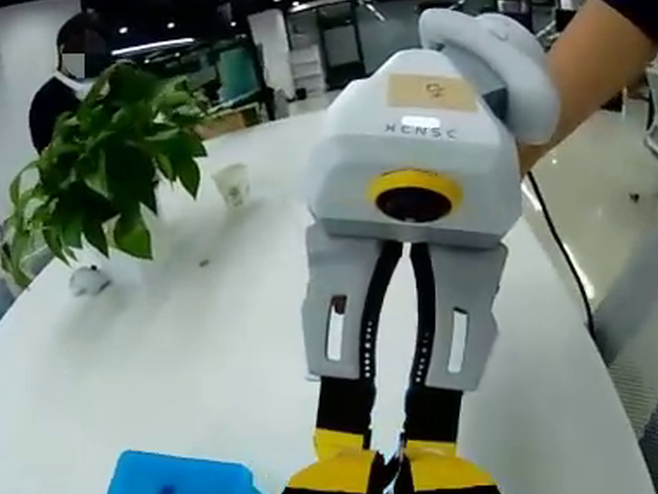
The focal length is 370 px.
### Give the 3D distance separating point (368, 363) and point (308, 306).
roughly 1.4 inches

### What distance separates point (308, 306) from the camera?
roughly 5.9 inches

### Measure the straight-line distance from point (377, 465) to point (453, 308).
roughly 2.7 inches

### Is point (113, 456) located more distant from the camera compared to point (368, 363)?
yes

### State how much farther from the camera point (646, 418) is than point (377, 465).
roughly 3.6 inches

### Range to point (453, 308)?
roughly 5.4 inches

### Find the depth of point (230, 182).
roughly 26.7 inches

